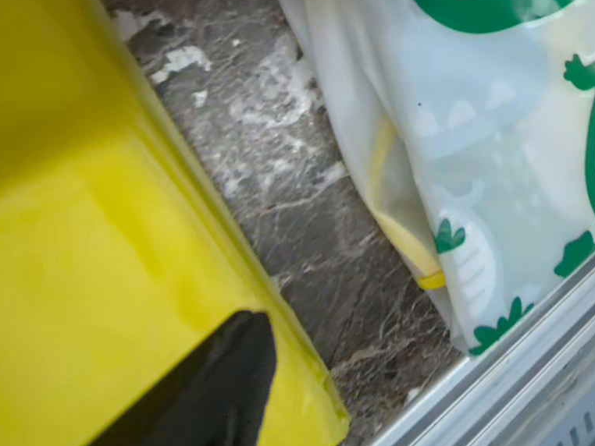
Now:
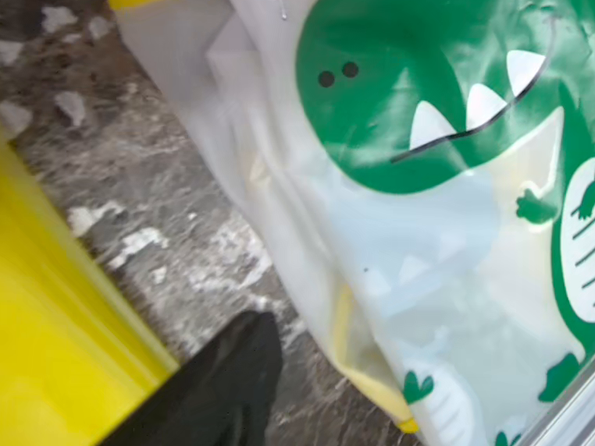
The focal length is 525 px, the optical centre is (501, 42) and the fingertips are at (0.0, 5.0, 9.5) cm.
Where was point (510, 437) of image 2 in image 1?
[524, 304]
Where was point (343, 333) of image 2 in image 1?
[377, 179]
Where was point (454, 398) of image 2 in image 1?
[481, 255]
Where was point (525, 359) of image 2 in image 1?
[548, 229]
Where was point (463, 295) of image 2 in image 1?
[502, 151]
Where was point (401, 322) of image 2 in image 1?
[442, 167]
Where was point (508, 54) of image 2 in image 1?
out of view
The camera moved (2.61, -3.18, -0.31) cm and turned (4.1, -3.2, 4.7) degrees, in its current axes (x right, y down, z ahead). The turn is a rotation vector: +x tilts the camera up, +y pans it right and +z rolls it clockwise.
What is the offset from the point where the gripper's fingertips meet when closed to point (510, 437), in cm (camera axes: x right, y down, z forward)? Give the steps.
Match in image 1: (524, 304)
Lens distortion: small, but non-square pixels can throw off triangulation
Estimated depth ≈ 19.6 cm
Right of the camera ≈ 0.3 cm
Down from the camera ≈ 13.8 cm
From the fingertips = (right, down, depth) - fingertips = (0.3, 13.8, 19.6) - (0.0, 5.0, 9.5) = (0.3, 8.8, 10.1) cm
Between the fingers? no
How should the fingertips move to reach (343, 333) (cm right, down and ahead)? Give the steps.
Match in image 1: (377, 179)
Lens distortion: small, but non-square pixels can throw off triangulation
Estimated depth ≈ 16.8 cm
Right of the camera ≈ -5.1 cm
Down from the camera ≈ 8.7 cm
From the fingertips = (right, down, depth) - fingertips = (-5.1, 8.7, 16.8) - (0.0, 5.0, 9.5) = (-5.1, 3.7, 7.3) cm
Between the fingers? no
